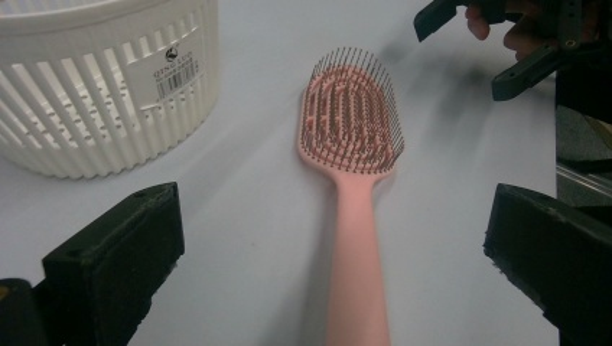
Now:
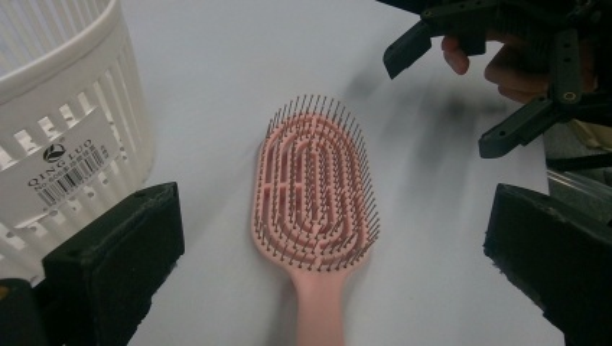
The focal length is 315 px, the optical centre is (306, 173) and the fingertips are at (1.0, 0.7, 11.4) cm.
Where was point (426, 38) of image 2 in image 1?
[452, 5]
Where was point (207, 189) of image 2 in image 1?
[259, 120]
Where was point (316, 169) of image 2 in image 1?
[351, 108]
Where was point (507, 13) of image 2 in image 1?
out of view
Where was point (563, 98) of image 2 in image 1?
[565, 45]
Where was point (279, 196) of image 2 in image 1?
[321, 125]
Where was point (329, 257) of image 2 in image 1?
[362, 165]
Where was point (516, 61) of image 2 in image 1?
[531, 29]
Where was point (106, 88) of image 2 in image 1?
[204, 15]
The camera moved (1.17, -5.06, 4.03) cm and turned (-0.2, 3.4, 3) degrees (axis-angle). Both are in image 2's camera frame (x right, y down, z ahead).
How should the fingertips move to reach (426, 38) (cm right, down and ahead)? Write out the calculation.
In image 1: (452, 5)
Lens distortion: small
Without the rotation = (452, 5) rotated by (0.2, -3.4, -3) degrees = (421, 1)
Parallax in y = 1 − 38 = -37 px
Pixels from centre = 1 − 173 = -172 px
Depth = (focal length × move down − pixels from centre × move ahead) / parallax = (315 × (-5.06) − (-172) × 4.03) / (-37) = (-1593.9 − (-693.16)) / (-37) = -900.74 / (-37) = 24.3 cm
Right of the camera ≈ 9.3 cm
Down from the camera ≈ -10.5 cm
Offset = (right, down, depth) − fingertips = (9.3, -10.5, 24.3) − (1.0, 0.7, 11.4) = (8.3, -11.2, 12.9) cm
Would closing now pinch that exact spot? no
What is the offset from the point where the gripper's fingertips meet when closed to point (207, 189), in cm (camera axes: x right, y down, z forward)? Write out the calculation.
In image 1: (259, 120)
Lens distortion: small
Without the rotation = (259, 120) rotated by (0.2, -3.4, -3) degrees = (237, 121)
Parallax in y = 121 − 189 = -68 px
Pixels from centre = 121 − 173 = -52 px
Depth = (focal length × move down − pixels from centre × move ahead) / parallax = (315 × (-5.06) − (-52) × 4.03) / (-68) = (-1593.9 − (-209.56)) / (-68) = -1384.34 / (-68) = 20.4 cm
Right of the camera = (x − centre x) × depth / focal length = (207 − 306) × 20.4 / 315 = -6.4 cm
Down from the camera = (y − centre y) × depth / focal length = (189 − 173) × 20.4 / 315 = 1.0 cm
Offset = (right, down, depth) − fingertips = (-6.4, 1.0, 20.4) − (1.0, 0.7, 11.4) = (-7.4, 0.3, 9.0) cm
Would closing now pinch that exact spot? no
